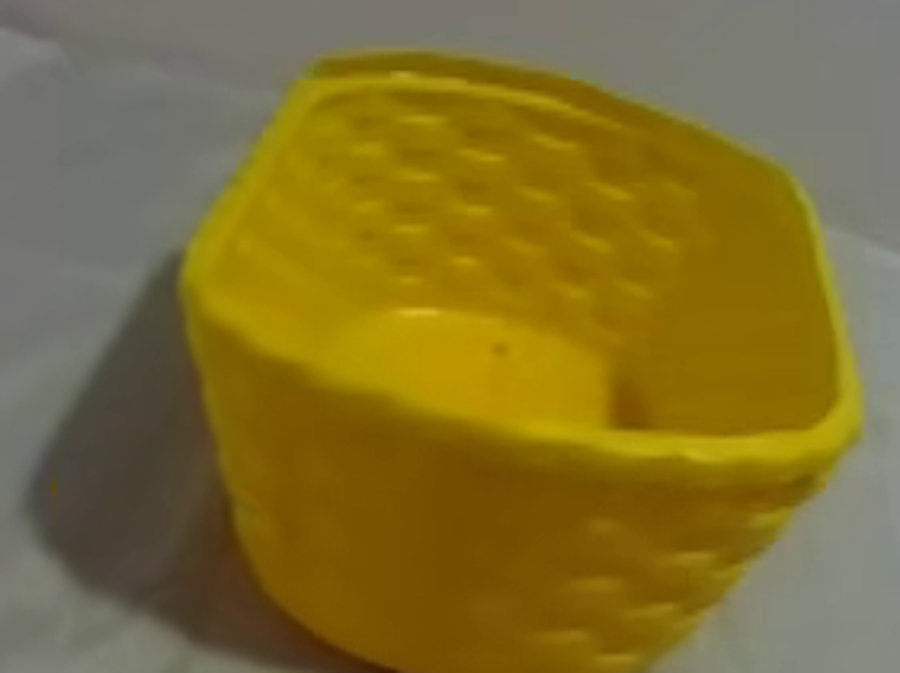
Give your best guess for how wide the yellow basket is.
0.179 metres
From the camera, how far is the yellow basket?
0.524 metres
